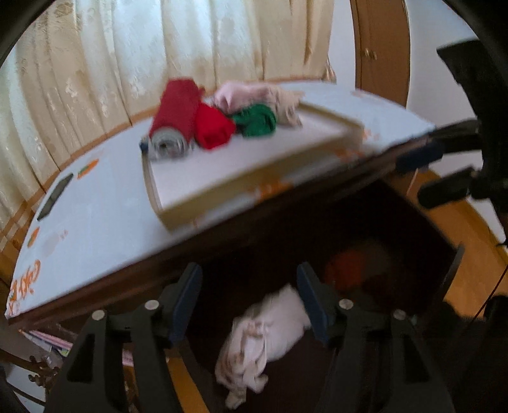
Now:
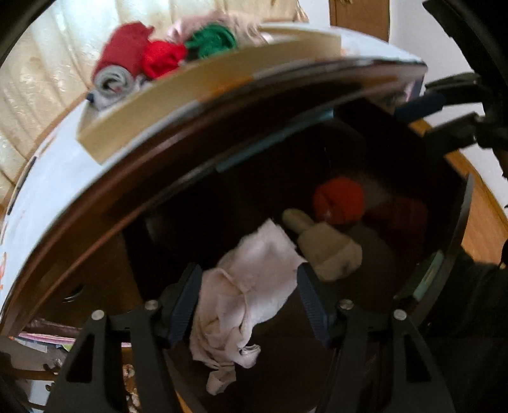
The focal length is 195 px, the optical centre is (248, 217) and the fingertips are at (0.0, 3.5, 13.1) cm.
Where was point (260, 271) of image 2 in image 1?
[276, 320]
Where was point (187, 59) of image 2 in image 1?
[235, 133]
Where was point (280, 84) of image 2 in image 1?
[312, 186]
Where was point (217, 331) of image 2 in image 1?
[240, 363]
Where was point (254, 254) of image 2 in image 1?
[273, 308]
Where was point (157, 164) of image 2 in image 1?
[215, 242]
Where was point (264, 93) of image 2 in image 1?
[299, 194]
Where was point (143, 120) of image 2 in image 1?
[208, 205]
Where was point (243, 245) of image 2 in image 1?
[265, 300]
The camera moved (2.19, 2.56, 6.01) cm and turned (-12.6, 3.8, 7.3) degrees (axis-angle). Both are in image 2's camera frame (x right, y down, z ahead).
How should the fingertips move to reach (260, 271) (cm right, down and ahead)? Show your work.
Same point in image 1: (276, 320)
Lens distortion: too large to triangulate
Depth by eye ≈ 16.1 cm
Right of the camera = (x - centre x) * depth / focal length = (260 - 248) * 16.1 / 195 = 1.0 cm
Down from the camera = (y - centre y) * depth / focal length = (271 - 217) * 16.1 / 195 = 4.5 cm
Offset = (right, down, depth) - fingertips = (1.0, 4.5, 16.1) - (0.0, 3.5, 13.1) = (1.0, 1.0, 3.0) cm
If I closed now, would that point be between the fingertips? no
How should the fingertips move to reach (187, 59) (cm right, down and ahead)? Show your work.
Same point in image 1: (235, 133)
Lens distortion: too large to triangulate
Depth by eye ≈ 18.6 cm
Right of the camera ≈ -8.1 cm
Down from the camera ≈ -21.1 cm
Offset = (right, down, depth) - fingertips = (-8.1, -21.1, 18.6) - (0.0, 3.5, 13.1) = (-8.1, -24.6, 5.5) cm
If I closed now, would that point be between the fingertips? no
